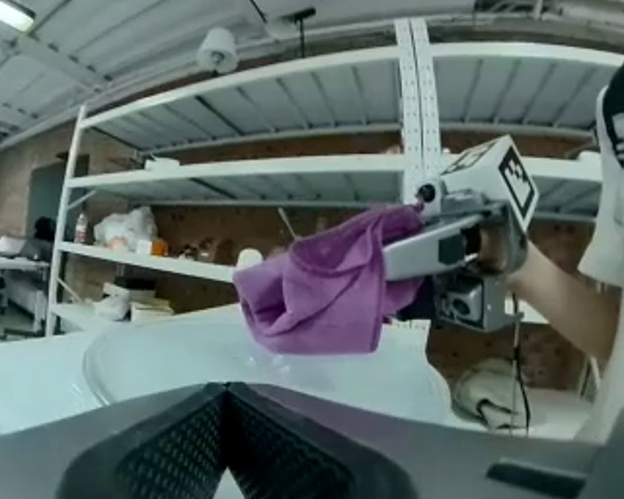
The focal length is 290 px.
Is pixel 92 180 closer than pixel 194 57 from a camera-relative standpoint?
Yes

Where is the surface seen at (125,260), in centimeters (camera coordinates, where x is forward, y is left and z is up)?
(123.5, 89.4, -5.7)

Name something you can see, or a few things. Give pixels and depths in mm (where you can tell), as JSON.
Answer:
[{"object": "cloth", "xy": [328, 293], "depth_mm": 173}, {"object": "plate", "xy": [184, 353]}]

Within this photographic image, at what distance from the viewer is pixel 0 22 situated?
1152 millimetres

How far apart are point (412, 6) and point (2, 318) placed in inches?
180.63

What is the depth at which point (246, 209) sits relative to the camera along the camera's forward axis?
5.990 feet

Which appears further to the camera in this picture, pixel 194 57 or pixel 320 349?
pixel 194 57

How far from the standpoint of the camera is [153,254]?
1.287 meters

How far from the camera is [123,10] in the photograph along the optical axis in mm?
1599

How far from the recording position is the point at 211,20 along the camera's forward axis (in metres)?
1.879

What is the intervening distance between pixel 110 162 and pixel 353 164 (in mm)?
1500

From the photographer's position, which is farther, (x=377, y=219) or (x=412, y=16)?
(x=412, y=16)

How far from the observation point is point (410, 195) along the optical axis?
3.050 ft

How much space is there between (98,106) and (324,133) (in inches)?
103.62

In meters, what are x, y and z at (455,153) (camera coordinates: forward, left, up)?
(1.535, -0.771, 0.493)

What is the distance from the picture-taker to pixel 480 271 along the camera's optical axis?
25.8 cm

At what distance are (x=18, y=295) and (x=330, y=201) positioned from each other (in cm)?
352.6

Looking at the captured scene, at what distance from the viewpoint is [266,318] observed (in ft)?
0.616
